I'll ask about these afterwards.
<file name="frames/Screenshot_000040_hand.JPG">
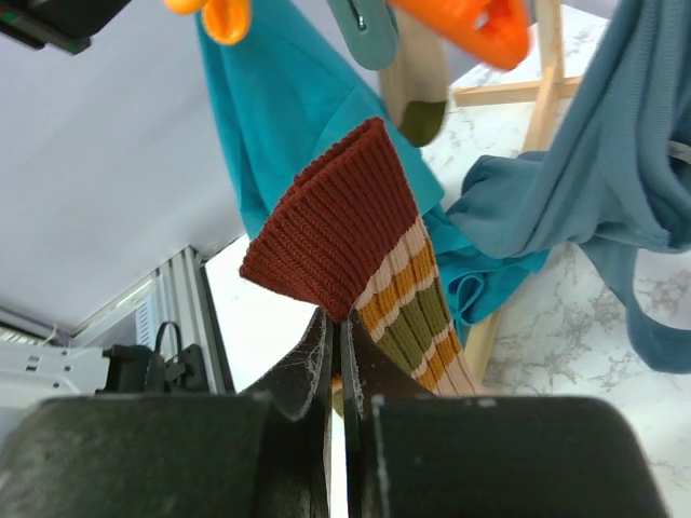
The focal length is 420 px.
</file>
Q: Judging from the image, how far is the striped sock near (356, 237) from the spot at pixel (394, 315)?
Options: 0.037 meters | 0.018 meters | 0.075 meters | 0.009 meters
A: 0.037 meters
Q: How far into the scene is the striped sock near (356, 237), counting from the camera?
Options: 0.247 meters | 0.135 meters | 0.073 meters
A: 0.135 meters
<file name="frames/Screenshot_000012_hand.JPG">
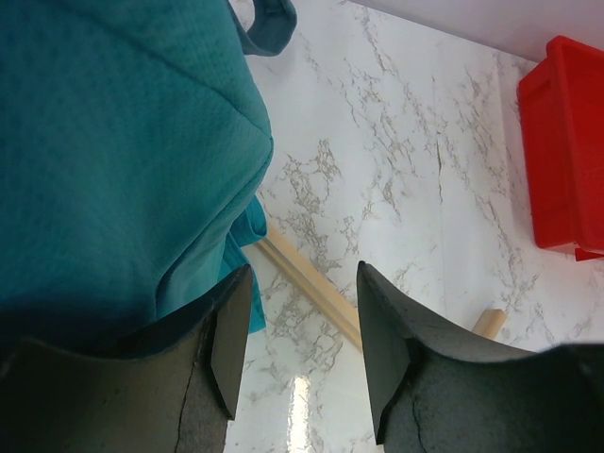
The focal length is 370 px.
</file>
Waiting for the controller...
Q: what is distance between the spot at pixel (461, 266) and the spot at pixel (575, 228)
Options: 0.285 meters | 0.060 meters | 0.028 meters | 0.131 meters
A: 0.131 meters
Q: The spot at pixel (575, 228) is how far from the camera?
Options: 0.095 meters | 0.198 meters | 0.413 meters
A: 0.413 meters
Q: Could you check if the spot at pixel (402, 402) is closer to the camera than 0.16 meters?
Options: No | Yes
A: Yes
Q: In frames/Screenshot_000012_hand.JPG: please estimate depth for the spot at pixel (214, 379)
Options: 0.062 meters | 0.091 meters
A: 0.091 meters
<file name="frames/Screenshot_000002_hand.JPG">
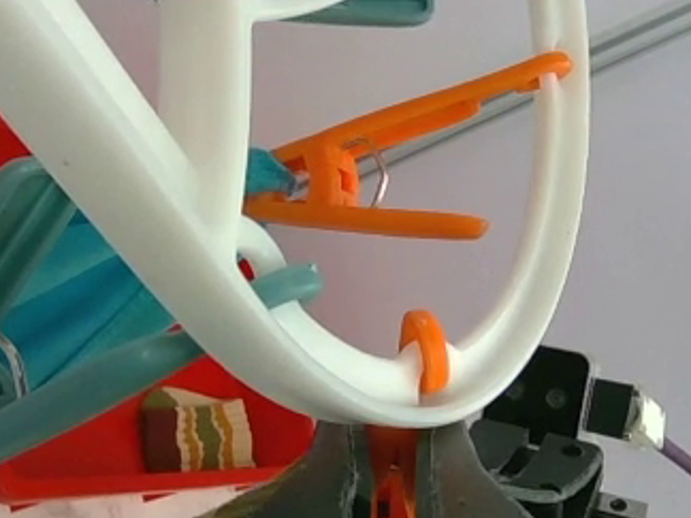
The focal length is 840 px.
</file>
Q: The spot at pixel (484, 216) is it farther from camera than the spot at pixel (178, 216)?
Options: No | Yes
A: Yes
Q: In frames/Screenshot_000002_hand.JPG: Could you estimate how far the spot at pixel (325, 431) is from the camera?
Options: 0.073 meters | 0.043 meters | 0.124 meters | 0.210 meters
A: 0.124 meters
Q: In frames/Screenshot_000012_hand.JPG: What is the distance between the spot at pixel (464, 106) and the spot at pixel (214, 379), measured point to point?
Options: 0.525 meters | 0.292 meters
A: 0.525 meters
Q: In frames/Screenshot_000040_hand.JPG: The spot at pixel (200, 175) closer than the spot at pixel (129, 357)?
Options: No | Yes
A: No
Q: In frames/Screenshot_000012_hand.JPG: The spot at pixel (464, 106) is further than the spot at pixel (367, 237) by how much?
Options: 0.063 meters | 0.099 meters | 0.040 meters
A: 0.099 meters
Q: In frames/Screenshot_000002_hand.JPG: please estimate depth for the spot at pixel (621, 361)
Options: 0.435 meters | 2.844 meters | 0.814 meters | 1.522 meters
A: 0.814 meters
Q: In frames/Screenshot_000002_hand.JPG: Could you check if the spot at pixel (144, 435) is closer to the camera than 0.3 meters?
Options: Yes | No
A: No
